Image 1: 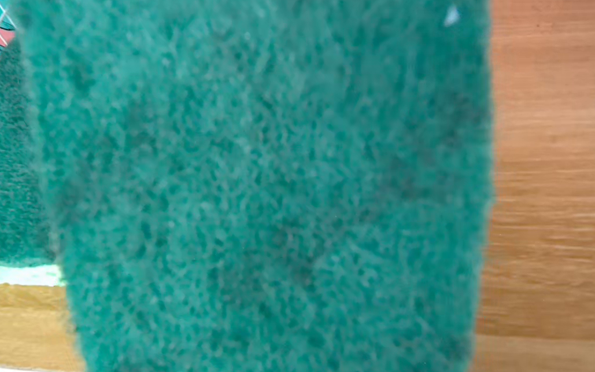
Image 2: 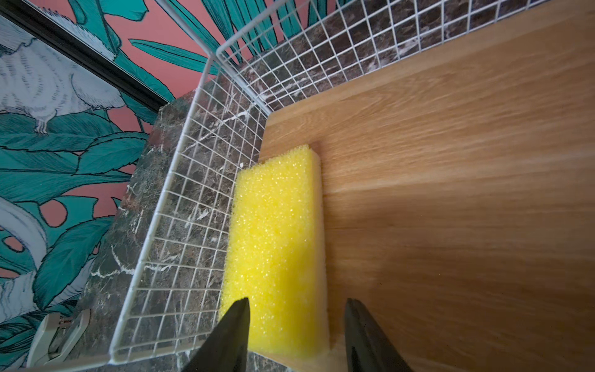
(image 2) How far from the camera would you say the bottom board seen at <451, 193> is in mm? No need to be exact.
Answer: ~105 mm
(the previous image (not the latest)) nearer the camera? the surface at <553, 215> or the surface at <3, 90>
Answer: the surface at <553, 215>
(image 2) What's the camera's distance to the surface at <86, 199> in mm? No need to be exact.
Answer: ~431 mm
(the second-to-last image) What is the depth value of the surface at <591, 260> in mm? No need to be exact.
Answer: ~122 mm
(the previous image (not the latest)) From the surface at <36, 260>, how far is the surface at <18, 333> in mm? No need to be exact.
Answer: ~29 mm
